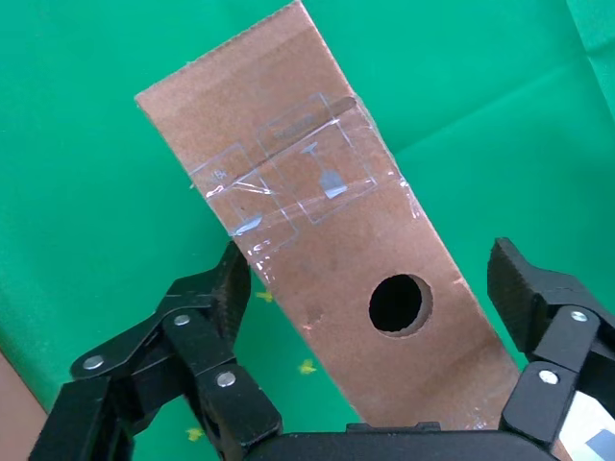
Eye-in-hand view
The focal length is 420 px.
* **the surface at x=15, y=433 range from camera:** 36.5 cm
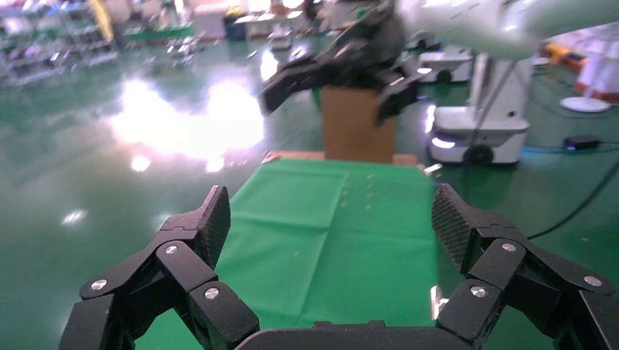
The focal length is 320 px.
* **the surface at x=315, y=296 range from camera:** 67.7 cm
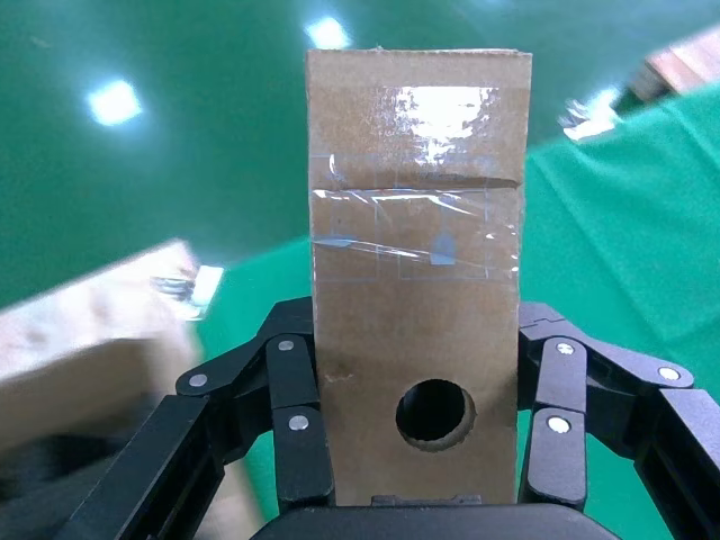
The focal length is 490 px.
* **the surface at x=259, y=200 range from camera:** 62.7 cm
